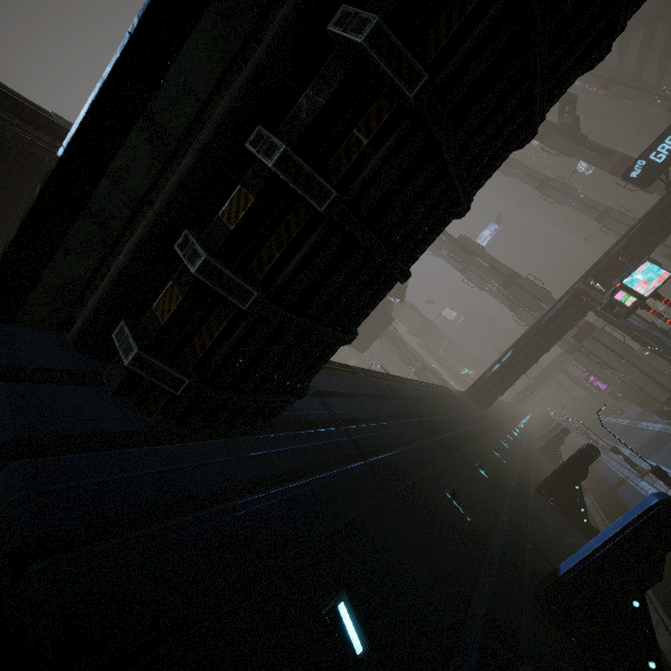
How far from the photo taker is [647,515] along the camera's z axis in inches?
282

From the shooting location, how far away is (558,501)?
17544 millimetres

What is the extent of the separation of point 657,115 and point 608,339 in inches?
2511

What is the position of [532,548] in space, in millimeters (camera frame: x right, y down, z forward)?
(5946, 6426, 10621)

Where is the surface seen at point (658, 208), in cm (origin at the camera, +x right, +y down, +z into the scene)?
(2578, -1016, 2756)

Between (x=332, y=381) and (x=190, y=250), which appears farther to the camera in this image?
(x=332, y=381)

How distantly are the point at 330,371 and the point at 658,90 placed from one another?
62.4 metres

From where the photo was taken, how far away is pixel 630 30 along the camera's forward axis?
49540 millimetres

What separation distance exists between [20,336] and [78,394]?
0.97m

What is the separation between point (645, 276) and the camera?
61.4ft

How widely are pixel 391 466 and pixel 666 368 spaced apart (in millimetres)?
44682

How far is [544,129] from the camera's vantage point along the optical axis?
40423mm

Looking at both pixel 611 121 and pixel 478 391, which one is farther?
pixel 611 121

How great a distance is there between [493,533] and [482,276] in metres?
46.5

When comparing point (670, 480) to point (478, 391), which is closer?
point (670, 480)

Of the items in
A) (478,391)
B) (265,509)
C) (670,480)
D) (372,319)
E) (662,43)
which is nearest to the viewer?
(265,509)

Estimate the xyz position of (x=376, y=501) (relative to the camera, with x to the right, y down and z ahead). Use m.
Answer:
(0.78, 3.13, 6.66)

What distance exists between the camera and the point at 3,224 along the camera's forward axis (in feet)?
41.5

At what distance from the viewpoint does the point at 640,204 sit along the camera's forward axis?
3090 inches

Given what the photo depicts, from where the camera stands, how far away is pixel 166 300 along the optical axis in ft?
13.2

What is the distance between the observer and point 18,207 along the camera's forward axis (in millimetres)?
12538

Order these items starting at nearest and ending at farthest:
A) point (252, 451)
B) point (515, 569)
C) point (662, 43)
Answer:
point (252, 451) < point (515, 569) < point (662, 43)

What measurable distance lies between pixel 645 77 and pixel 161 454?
79.8 meters
